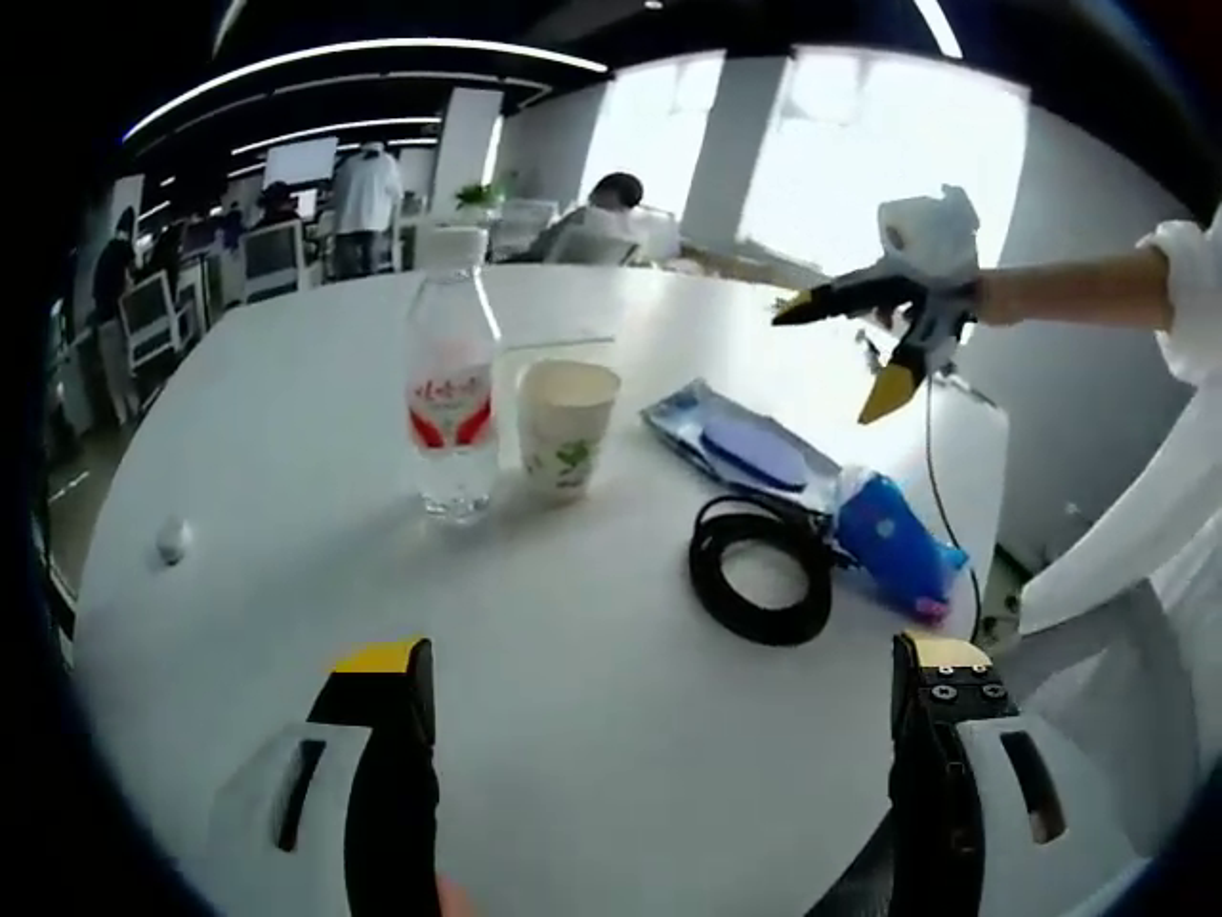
Quick one: is the cup at pixel (562, 390) under 3 in wide? Answer: Yes.
Any idea how far the cup at pixel (562, 390) is from the blue pouch at pixel (913, 568)? (in inches) Roughly is fine. Answer: Roughly 12 in.
What is the length of the cup at pixel (562, 390) at its widest or tallest, whichever is longer? (in inches) Roughly is fine. Answer: Roughly 4 in.
